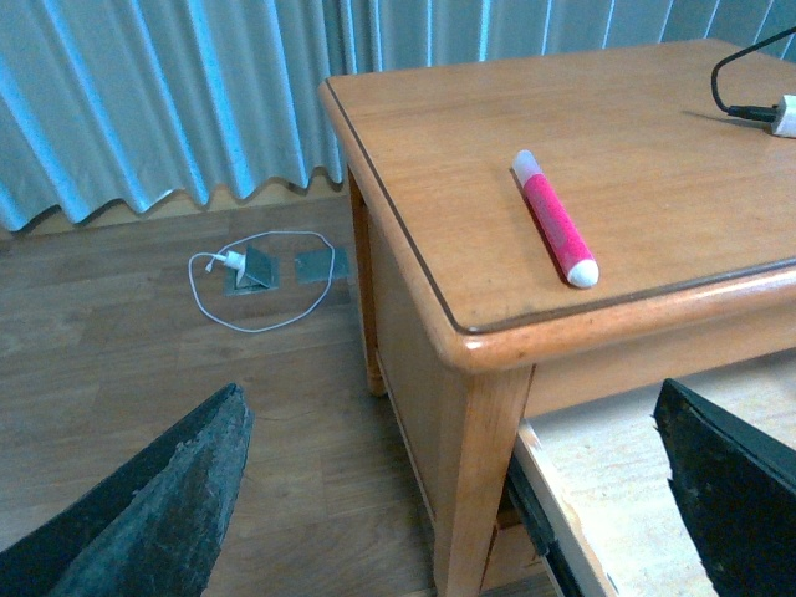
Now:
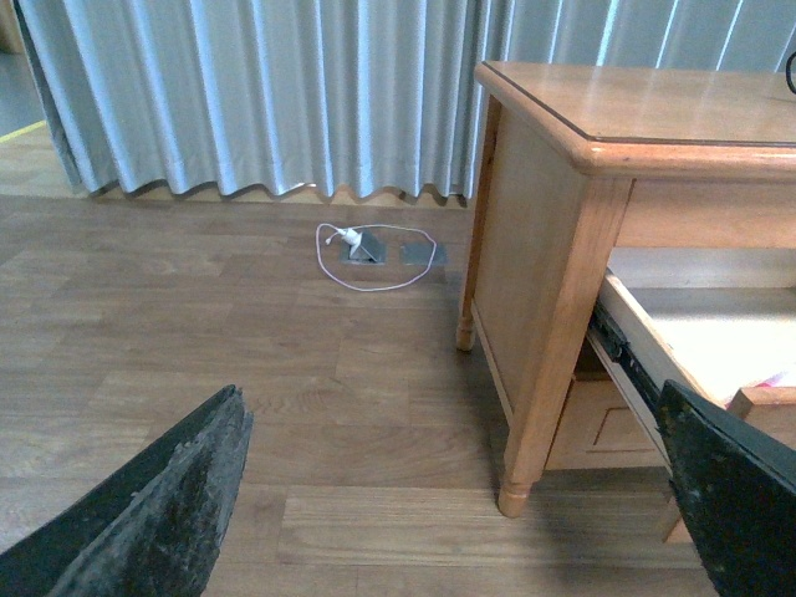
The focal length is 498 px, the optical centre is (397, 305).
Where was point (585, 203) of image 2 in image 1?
[472, 394]
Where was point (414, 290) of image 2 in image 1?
[315, 319]
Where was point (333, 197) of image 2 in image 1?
[211, 201]
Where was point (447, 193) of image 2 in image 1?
[340, 178]
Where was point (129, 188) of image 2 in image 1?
out of view
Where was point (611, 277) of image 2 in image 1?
[526, 435]
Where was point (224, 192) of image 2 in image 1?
[73, 219]
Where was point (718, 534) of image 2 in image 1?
on the gripper
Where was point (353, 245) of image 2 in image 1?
[239, 270]
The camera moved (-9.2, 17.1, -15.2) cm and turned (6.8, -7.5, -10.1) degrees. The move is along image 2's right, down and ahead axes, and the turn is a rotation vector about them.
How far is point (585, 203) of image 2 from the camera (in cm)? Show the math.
In image 1: (472, 394)
Lens distortion: small
Without the rotation = (472, 394) rotated by (-6.8, 7.5, 10.1) degrees = (520, 478)
Disparity in y = 478 - 203 = 275 px
Pixels from centre = 478 - 305 = 173 px
Depth = (focal length * move down - pixels from centre * move ahead) / disparity = (498 * 17.1 - 173 * (-15.2)) / 275 = (8515.8 - (-2629.6)) / 275 = 11145.4 / 275 = 40.5 cm
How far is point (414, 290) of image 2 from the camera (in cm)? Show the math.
In image 1: (315, 319)
Lens distortion: small
Without the rotation = (315, 319) rotated by (-6.8, 7.5, 10.1) degrees = (374, 369)
Disparity in y = 369 - 290 = 79 px
Pixels from centre = 369 - 305 = 64 px
Depth = (focal length * move down - pixels from centre * move ahead) / disparity = (498 * 17.1 - 64 * (-15.2)) / 79 = (8515.8 - (-972.8)) / 79 = 9488.6 / 79 = 120.1 cm
